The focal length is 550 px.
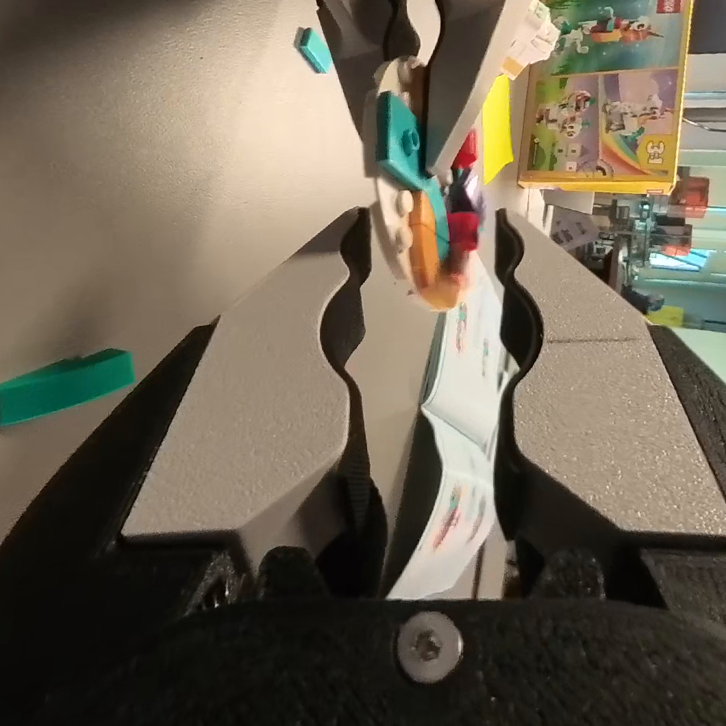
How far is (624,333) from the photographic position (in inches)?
3.45

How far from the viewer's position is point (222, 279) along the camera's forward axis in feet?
0.569

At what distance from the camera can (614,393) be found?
79 millimetres

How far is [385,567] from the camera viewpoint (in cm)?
33.7

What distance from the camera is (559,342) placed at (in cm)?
8.8

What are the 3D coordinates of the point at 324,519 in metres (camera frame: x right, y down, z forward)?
(-0.004, 0.019, 0.077)

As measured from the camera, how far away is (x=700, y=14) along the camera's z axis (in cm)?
170.6

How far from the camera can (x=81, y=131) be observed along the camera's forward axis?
0.124 metres

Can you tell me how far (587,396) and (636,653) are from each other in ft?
0.115

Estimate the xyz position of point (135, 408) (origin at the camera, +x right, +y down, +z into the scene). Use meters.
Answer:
(-0.031, 0.005, 0.087)

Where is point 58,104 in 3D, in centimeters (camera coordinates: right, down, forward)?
(-6.3, -5.6, 11.8)

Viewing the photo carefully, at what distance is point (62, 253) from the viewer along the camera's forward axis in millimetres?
128

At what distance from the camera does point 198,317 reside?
0.168 meters

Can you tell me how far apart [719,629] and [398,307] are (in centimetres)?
24.8
